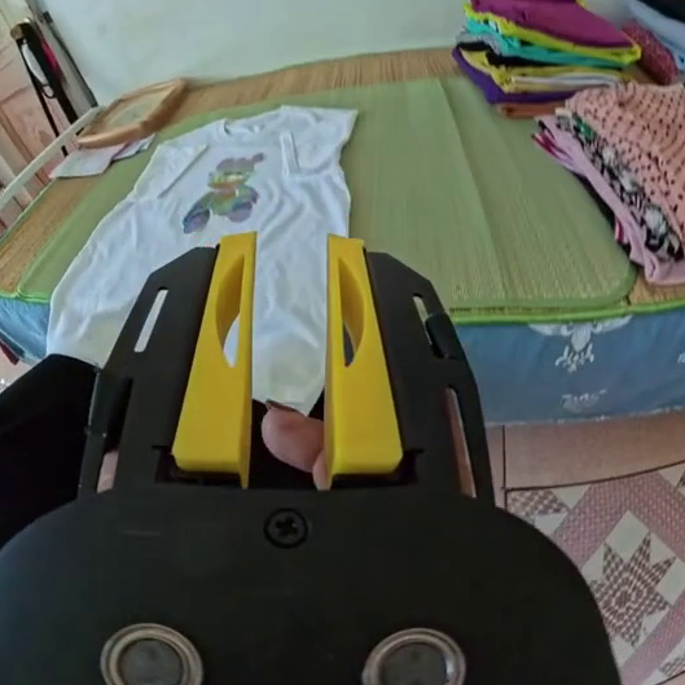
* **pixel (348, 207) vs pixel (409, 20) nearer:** pixel (348, 207)
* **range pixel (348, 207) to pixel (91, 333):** 58.7 cm
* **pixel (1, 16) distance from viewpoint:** 74.5 cm
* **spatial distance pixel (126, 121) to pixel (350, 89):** 91.7 cm
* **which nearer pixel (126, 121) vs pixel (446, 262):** pixel (446, 262)
